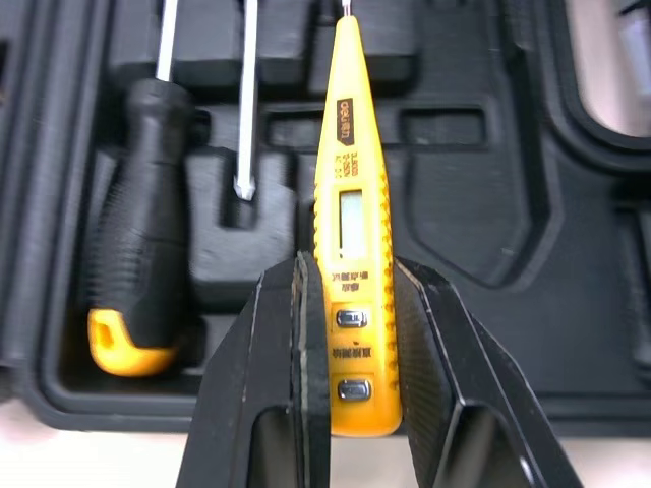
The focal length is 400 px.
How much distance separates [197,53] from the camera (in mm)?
125

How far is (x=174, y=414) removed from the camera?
0.102 meters

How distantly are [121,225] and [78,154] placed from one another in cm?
3.2

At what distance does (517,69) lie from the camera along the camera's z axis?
13.0cm

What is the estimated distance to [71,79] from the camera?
129mm

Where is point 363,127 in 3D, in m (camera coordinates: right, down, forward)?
(0.009, -0.029, 0.101)

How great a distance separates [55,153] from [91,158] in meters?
0.012

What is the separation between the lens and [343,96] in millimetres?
105

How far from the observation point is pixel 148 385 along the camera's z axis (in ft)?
0.361

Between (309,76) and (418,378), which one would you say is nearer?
(418,378)

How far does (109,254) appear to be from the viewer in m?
0.115

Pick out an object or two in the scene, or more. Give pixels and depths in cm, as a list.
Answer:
- yellow tester [350,184]: 9.6 cm

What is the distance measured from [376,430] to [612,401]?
68 millimetres

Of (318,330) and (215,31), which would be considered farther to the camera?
(215,31)

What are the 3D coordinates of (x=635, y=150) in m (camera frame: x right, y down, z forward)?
(0.087, -0.026, 0.110)

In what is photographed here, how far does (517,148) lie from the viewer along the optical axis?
127 millimetres

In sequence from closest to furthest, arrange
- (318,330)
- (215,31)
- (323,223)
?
(318,330) → (323,223) → (215,31)

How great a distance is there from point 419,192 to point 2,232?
133mm
